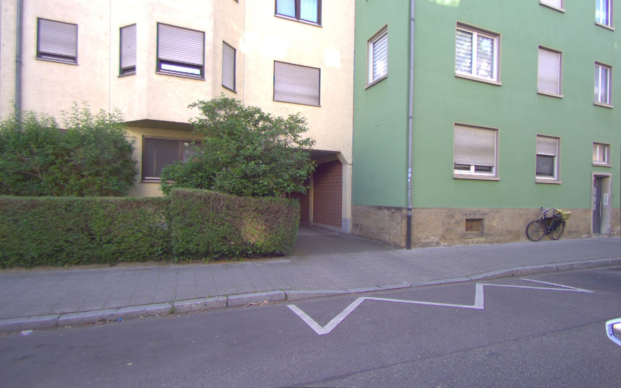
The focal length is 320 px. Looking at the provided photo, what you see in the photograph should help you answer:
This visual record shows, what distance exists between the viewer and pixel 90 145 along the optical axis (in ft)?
22.7

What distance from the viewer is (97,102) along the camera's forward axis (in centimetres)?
869

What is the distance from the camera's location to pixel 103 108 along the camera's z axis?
875 centimetres

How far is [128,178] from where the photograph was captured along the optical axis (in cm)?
882

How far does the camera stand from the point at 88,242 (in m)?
6.35

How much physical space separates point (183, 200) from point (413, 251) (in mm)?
5854

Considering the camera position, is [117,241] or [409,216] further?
[409,216]

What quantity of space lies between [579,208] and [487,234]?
4.96 metres

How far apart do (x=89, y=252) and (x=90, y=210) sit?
0.78 meters

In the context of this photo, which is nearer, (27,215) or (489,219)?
(27,215)

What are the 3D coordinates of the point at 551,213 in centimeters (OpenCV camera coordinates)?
(838, 60, 1118)

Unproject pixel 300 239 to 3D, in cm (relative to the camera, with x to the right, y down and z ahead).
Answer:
(-37, 128, 986)

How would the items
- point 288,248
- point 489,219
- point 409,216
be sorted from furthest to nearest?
point 489,219 > point 409,216 > point 288,248

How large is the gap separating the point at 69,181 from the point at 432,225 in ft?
30.3

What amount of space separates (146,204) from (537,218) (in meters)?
12.0

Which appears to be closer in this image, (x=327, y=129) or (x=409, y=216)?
(x=409, y=216)

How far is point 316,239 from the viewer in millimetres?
9812

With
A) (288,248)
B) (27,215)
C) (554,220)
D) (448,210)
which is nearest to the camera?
(27,215)

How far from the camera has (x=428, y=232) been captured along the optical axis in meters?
9.36

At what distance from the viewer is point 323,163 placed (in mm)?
13560

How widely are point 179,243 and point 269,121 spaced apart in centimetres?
340

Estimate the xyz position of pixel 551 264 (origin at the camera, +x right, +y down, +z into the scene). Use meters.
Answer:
(5.71, 1.58, 7.63)

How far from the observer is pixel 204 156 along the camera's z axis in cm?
765
